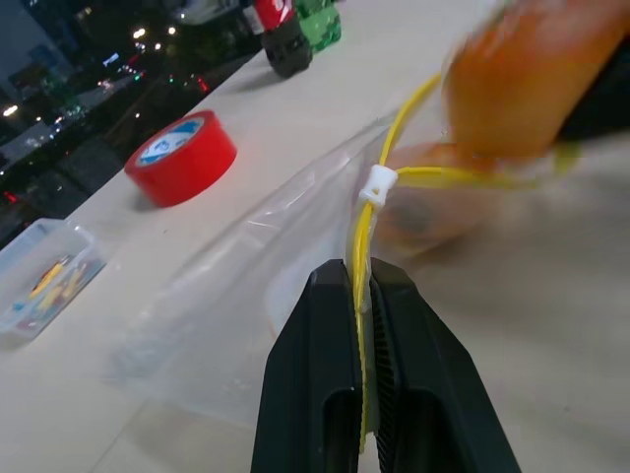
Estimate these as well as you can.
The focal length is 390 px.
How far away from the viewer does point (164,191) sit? 37.0 cm
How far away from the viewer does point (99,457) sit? 18.5 cm
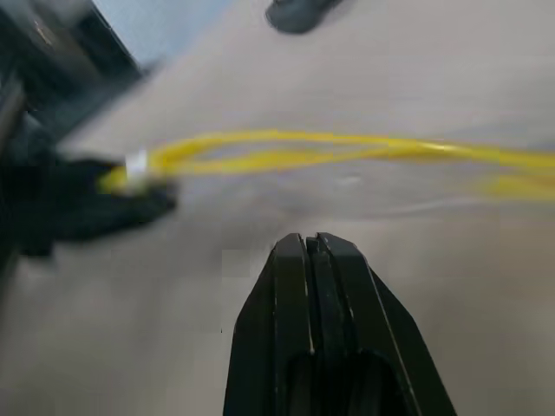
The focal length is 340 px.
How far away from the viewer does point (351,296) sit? 6.5 cm
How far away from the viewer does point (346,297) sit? 6.5 cm
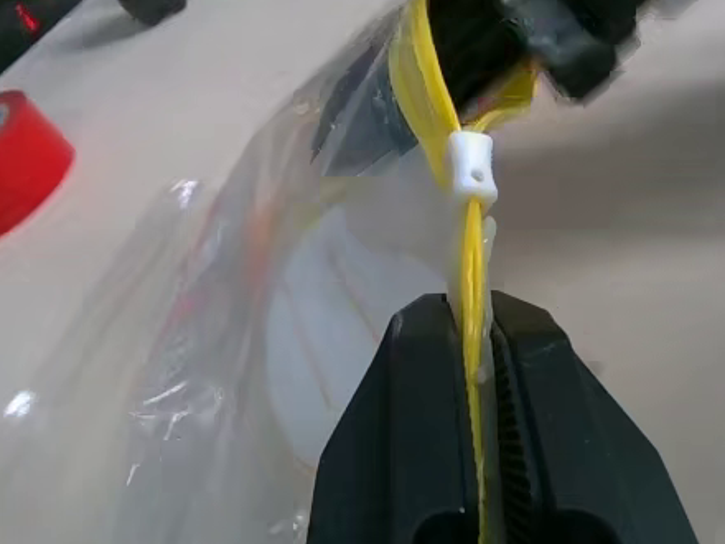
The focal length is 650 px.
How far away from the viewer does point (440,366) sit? 7.3 cm
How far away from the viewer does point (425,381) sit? 7.1 cm
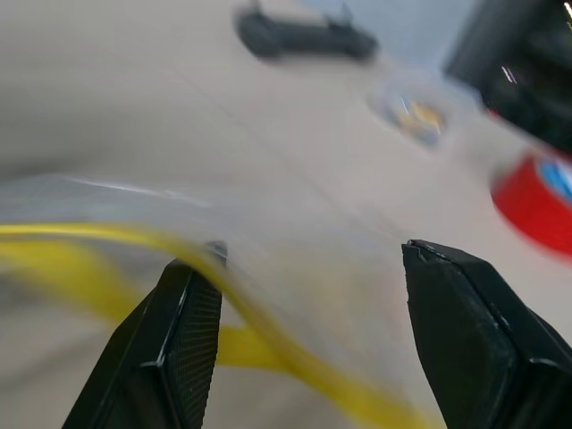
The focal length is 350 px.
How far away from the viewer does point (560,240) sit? 30.0 cm
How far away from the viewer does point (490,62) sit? 78.6 cm
